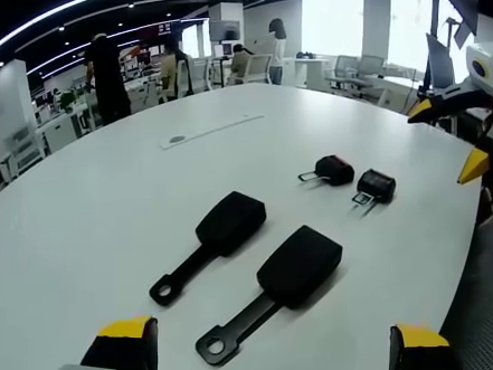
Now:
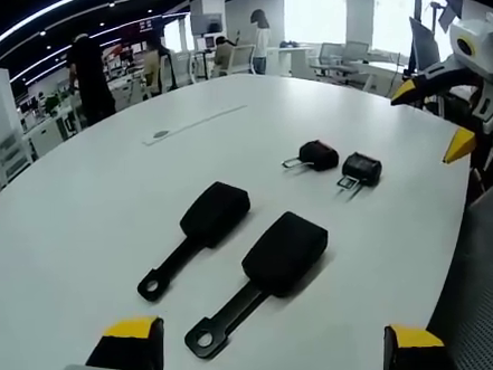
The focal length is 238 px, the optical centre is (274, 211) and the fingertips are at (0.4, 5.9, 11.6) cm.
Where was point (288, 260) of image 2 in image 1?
[302, 274]
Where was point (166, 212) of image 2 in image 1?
[179, 217]
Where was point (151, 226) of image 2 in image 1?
[165, 231]
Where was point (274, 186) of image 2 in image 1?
[289, 198]
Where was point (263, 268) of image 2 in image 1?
[277, 281]
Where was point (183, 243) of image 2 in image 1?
[198, 250]
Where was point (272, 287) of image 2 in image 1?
[285, 299]
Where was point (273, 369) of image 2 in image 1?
out of view
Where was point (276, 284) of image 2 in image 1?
[289, 296]
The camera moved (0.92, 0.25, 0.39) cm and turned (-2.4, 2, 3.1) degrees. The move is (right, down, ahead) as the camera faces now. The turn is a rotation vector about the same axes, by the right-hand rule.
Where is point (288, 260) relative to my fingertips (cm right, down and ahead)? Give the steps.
In image 1: (302, 274)
Lens distortion: small
Without the rotation = (302, 274) rotated by (2.4, -2, -3.1) degrees = (296, 262)
Shift in x = 296 - 288 = 8 px, too small to triangulate
Estimated depth ≈ 20.9 cm
Right of the camera = (x - centre x) × depth / focal length = (288 - 274) × 20.9 / 238 = 1.2 cm
Down from the camera = (y - centre y) × depth / focal length = (260 - 211) × 20.9 / 238 = 4.3 cm
From the fingertips = (right, down, depth) - fingertips = (1.2, 4.3, 20.9) - (0.4, 5.9, 11.6) = (0.8, -1.6, 9.3) cm
Would the fingertips close on that exact spot? no
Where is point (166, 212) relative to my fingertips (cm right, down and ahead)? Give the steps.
In image 1: (179, 217)
Lens distortion: small
Without the rotation = (179, 217) rotated by (2.4, -2, -3.1) degrees = (169, 212)
Shift in x = 169 - 166 = 3 px, too small to triangulate
Estimated depth ≈ 30.5 cm
Right of the camera ≈ -14.9 cm
Down from the camera ≈ 0.2 cm
From the fingertips = (right, down, depth) - fingertips = (-14.9, 0.2, 30.5) - (0.4, 5.9, 11.6) = (-15.3, -5.7, 18.9) cm
Would the fingertips close on that exact spot? no
